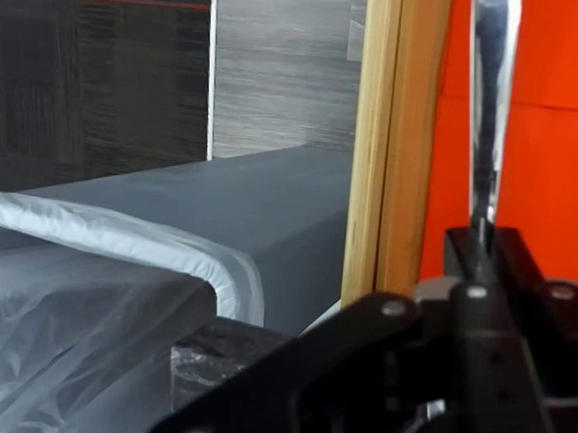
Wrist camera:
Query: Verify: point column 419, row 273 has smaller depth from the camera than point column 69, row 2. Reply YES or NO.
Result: YES
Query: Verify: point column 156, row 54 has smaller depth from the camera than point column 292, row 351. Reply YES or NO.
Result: NO
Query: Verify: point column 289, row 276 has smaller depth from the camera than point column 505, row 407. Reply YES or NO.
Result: NO
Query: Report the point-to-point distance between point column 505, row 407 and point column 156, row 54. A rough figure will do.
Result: 135 centimetres
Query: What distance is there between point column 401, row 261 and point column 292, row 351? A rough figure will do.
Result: 25 centimetres
